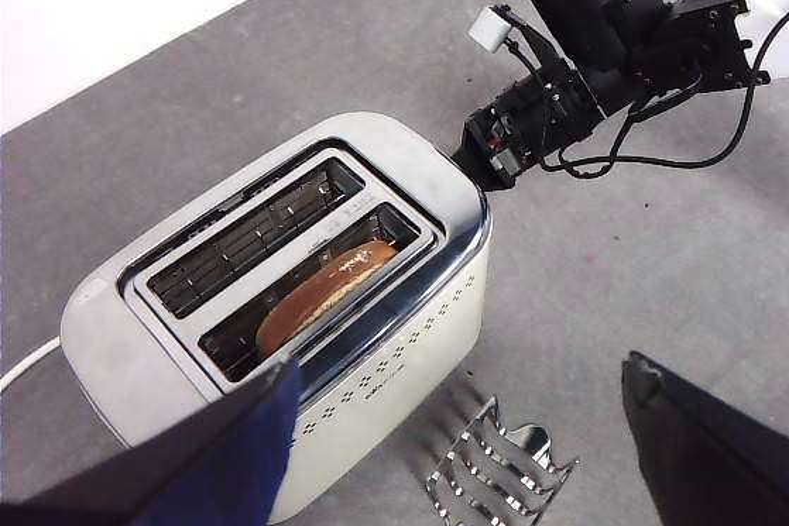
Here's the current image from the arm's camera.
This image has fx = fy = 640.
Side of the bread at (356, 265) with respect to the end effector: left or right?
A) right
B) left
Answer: B
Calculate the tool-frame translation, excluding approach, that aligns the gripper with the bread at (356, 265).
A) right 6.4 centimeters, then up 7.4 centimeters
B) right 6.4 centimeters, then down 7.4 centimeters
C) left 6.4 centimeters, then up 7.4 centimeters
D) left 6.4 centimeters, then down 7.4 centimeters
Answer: D
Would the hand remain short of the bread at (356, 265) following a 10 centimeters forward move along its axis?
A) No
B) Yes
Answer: B
